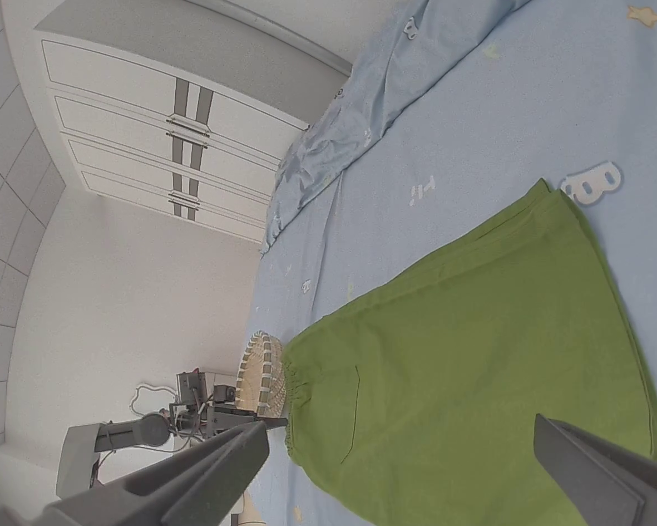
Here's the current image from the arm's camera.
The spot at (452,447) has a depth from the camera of 19.7 cm.
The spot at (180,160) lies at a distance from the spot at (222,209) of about 55.9 cm.
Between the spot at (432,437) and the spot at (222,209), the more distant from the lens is the spot at (222,209).
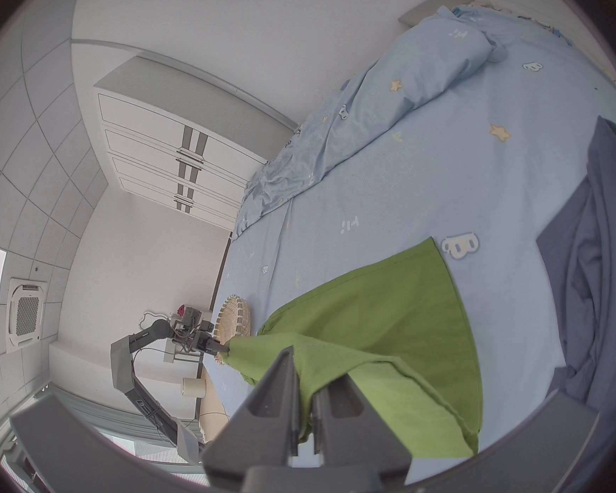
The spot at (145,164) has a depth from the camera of 131.1 cm.
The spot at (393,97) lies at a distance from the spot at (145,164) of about 206.5 cm.
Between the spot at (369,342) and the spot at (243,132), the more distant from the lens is the spot at (243,132).
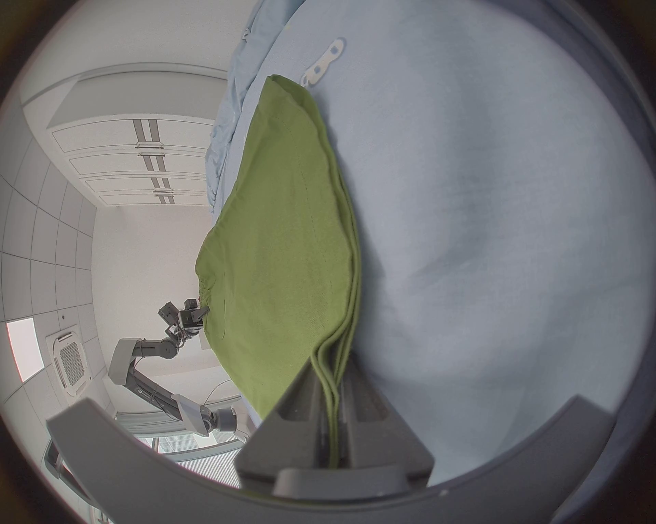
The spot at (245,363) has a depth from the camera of 18.7 cm.
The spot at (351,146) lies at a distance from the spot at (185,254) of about 344.6 cm.
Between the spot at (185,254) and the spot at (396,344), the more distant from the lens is the spot at (185,254).
